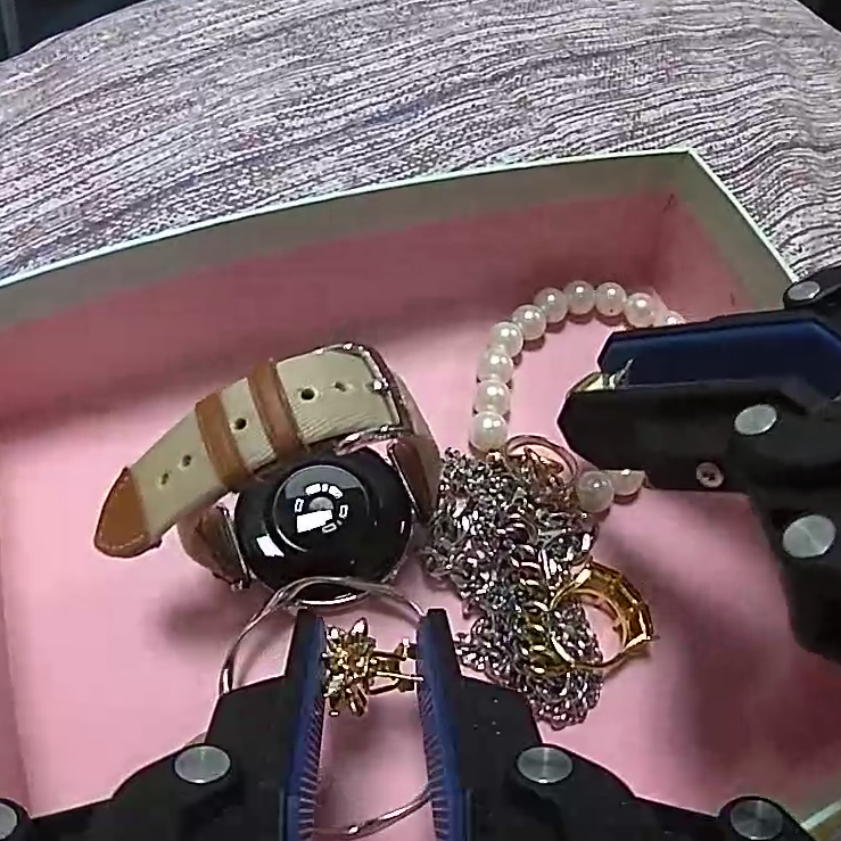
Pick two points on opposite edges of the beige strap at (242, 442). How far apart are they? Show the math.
Physical span ≈ 5.5 cm
Opposite edges: (108, 494), (396, 383)
Span in the image = √((396 - 108)² + (494 - 383)²) = 309 px
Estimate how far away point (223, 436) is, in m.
0.109
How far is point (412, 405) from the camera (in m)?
0.133
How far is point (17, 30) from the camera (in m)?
0.497
